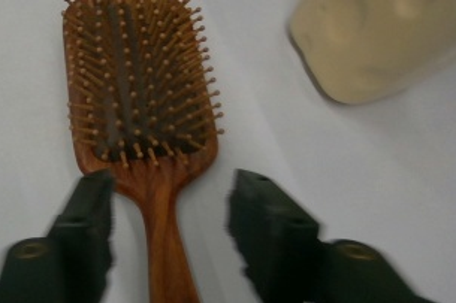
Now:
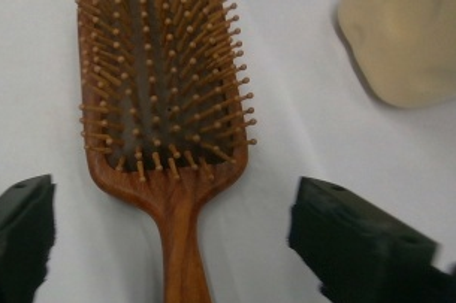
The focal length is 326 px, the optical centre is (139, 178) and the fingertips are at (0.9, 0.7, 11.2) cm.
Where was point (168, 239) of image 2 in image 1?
[150, 220]
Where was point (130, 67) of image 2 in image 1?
[112, 69]
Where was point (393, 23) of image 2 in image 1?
[333, 30]
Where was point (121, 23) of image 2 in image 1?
[103, 31]
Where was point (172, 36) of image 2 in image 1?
[148, 42]
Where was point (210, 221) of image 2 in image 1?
[187, 205]
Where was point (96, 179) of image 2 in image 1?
[83, 170]
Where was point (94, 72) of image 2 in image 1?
[80, 74]
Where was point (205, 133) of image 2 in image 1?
[179, 125]
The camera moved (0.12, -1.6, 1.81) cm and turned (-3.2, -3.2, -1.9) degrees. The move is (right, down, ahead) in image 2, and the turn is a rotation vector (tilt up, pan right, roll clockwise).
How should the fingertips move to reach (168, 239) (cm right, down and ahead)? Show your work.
Match in image 1: (150, 220)
Lens distortion: small
With the camera's turn undone = (150, 220) rotated by (3.2, 3.2, 1.9) degrees = (167, 202)
Parallax in y = 202 - 239 = -37 px
Pixels from centre = 202 - 178 = 24 px
Depth = (focal length * move down - pixels from centre * move ahead) / parallax = (326 * (-1.6) - 24 * 1.81) / (-37) = (-521.6 - 43.44) / (-37) = -565.04 / (-37) = 15.3 cm
Right of the camera = (x - centre x) * depth / focal length = (168 - 139) * 15.3 / 326 = 1.4 cm
Down from the camera = (y - centre y) * depth / focal length = (239 - 178) * 15.3 / 326 = 2.9 cm
Offset = (right, down, depth) - fingertips = (1.4, 2.9, 15.3) - (0.9, 0.7, 11.2) = (0.5, 2.2, 4.1) cm
Between the fingers? no
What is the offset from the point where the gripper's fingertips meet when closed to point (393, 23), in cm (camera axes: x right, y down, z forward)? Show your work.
Match in image 1: (333, 30)
Lens distortion: small
With the camera's turn undone = (333, 30) rotated by (3.2, 3.2, 1.9) degrees = (370, 9)
Parallax in x = 370 - 393 = -23 px
Pixels from centre = 370 - 139 = 231 px
Depth = (focal length * move right - pixels from centre * move ahead) / parallax = (326 * 0.12 - 231 * 1.81) / (-23) = (39.12 - 418.11) / (-23) = -378.99 / (-23) = 16.5 cm
Right of the camera ~ 13.0 cm
Down from the camera ~ -8.0 cm
Offset = (right, down, depth) - fingertips = (13.0, -8.0, 16.5) - (0.9, 0.7, 11.2) = (12.1, -8.7, 5.3) cm
Between the fingers? no
